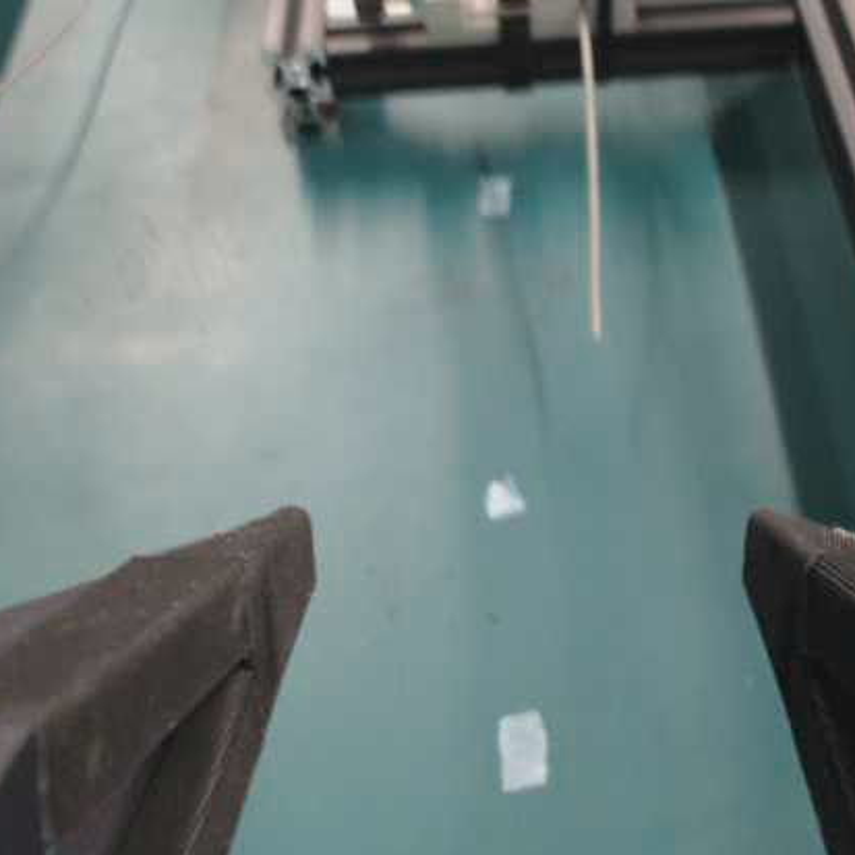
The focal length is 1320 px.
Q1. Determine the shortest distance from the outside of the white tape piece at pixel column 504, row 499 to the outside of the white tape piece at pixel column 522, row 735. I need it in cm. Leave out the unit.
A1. 5.6

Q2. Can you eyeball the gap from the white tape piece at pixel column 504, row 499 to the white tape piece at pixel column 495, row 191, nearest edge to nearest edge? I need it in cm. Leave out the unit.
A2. 10.6

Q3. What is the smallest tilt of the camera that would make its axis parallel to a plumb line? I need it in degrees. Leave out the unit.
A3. 42

